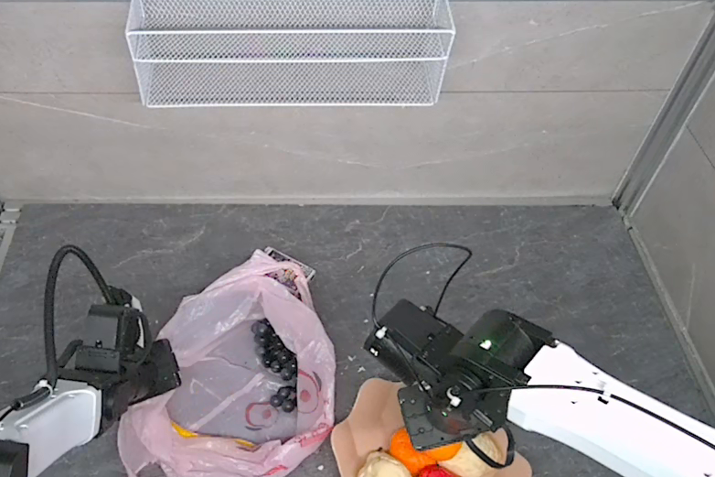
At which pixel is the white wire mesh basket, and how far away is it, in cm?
(179, 59), 95.5 cm
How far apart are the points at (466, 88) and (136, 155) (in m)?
0.58
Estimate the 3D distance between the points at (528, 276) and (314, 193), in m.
0.41
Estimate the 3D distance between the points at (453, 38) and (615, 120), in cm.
44.3
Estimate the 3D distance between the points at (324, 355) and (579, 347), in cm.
43.0
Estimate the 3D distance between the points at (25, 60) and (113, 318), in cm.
52.6
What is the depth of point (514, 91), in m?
1.09
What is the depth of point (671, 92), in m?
1.09
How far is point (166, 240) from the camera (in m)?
1.18
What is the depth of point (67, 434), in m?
0.62
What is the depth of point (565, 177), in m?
1.24
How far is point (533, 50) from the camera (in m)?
1.04
